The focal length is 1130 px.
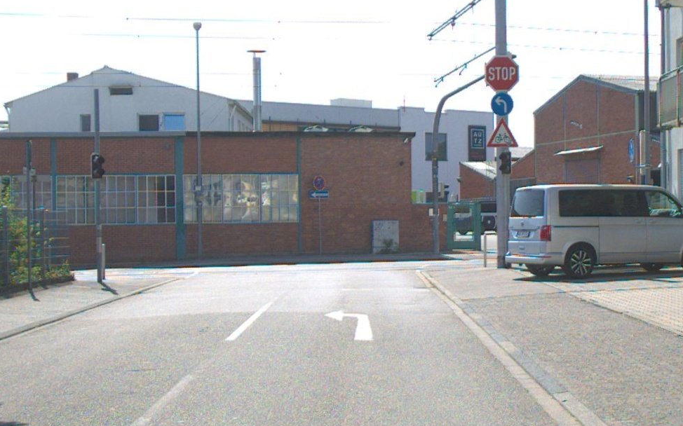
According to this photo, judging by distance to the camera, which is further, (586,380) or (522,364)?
(522,364)

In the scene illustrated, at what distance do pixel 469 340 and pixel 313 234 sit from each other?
35213 mm

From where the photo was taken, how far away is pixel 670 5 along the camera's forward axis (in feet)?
87.2

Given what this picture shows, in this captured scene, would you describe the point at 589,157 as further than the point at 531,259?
Yes

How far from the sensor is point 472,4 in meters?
32.0

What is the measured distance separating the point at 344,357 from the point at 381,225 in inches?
1464

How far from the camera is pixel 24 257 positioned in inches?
946

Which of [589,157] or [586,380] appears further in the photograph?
[589,157]

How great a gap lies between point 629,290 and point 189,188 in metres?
30.5

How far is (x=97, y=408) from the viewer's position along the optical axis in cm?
924

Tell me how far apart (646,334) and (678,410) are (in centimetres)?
489

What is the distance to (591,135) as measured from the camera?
213 feet

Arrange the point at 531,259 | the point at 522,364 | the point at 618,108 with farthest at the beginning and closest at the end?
the point at 618,108 → the point at 531,259 → the point at 522,364

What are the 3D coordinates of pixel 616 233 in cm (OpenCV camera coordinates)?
(593, 43, 2414)

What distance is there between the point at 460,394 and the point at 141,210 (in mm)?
39700

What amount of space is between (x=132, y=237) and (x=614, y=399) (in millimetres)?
40257

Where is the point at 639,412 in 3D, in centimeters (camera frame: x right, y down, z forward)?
(229, 146, 858)

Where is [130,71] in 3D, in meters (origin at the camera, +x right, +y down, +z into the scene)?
(-11.73, -7.52, 63.85)

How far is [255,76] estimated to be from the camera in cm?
4918

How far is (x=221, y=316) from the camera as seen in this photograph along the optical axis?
17.6 meters

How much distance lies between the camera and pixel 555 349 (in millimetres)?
12571

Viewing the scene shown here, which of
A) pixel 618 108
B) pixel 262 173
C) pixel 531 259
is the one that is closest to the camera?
pixel 531 259

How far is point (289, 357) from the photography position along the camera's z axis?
40.1 feet
